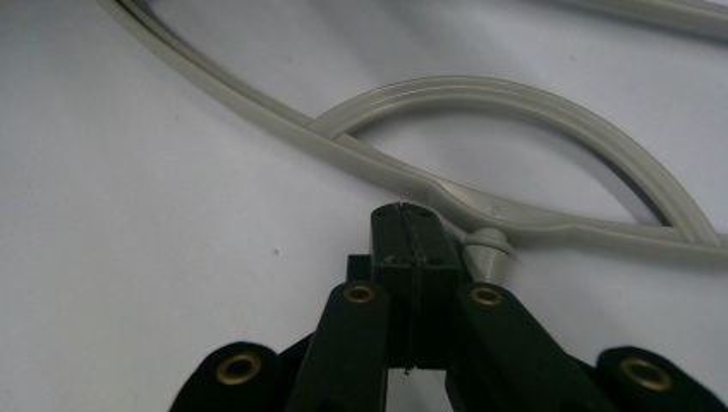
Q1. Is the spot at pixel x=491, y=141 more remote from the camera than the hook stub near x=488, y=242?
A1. yes

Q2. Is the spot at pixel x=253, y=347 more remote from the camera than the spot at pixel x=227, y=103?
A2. no

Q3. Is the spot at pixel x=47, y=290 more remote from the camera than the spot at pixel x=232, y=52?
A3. no

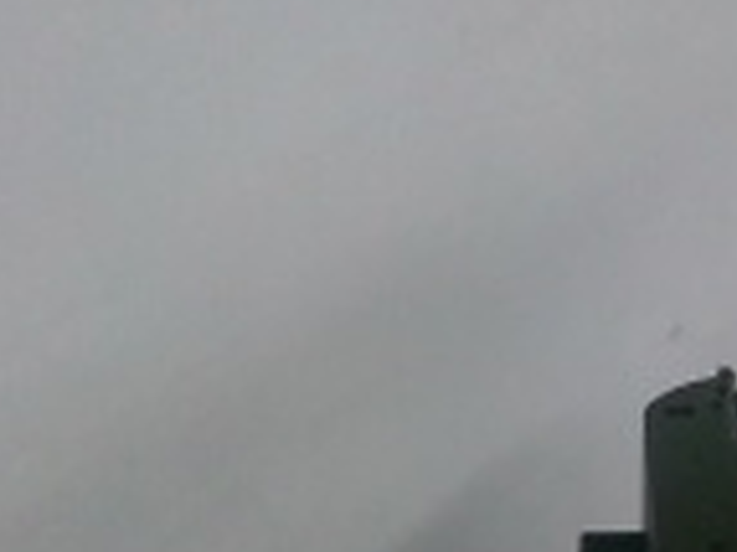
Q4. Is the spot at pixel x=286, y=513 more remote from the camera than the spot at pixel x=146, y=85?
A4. no

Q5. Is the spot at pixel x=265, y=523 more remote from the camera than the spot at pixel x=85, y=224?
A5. no

